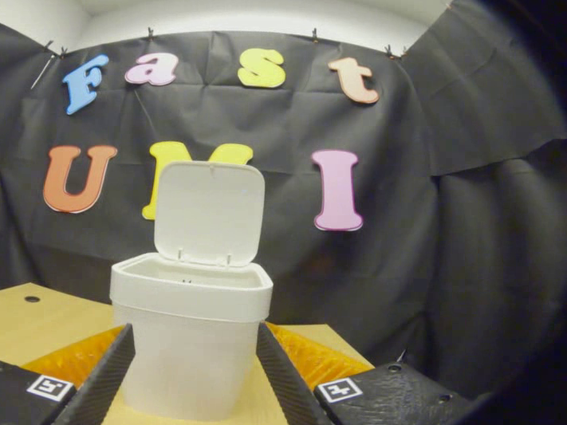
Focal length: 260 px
**Work out how far point x=49, y=222 is from the camera's viewpoint. (in cm) A rough figure will do. Just the number.**
62

**I want to know how far point x=258, y=86 is from the camera. (in cm) A rough figure will do. Just the number.**
89

**Please compute the straight-line distance between point x=258, y=86 and point x=268, y=352. (in cm) A rough figure will do. Just the number.**
101

**the depth at point x=178, y=262? (in cm) A rough figure will do. Just the number.**
42

**nearer the camera? point x=254, y=194 or point x=154, y=280**
point x=154, y=280

**What distance separates point x=18, y=212 from the camera? (in cm) A rough figure will do. Just the number.**
58

**How far does the camera sit from point x=268, y=352? (in cm) A rough figure will do. Just the number.**
12

